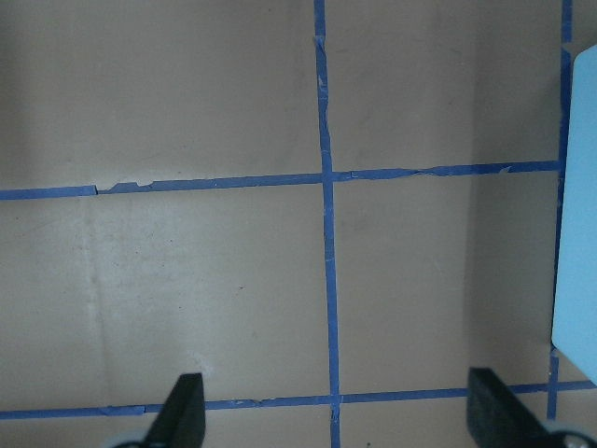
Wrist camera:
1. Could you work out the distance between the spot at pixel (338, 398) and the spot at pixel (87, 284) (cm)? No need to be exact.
Roughly 29 cm.
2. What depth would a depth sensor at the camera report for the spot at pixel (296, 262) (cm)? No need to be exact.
Roughly 45 cm.
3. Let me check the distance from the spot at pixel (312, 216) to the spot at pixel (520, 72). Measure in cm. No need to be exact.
Roughly 25 cm.
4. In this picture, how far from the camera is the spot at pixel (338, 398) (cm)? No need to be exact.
Roughly 47 cm.
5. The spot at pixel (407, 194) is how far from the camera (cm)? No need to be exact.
Roughly 44 cm.
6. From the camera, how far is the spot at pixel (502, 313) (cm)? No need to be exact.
Roughly 46 cm.
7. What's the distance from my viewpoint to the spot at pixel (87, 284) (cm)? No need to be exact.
Roughly 45 cm.
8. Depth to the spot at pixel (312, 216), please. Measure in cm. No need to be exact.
Roughly 44 cm.
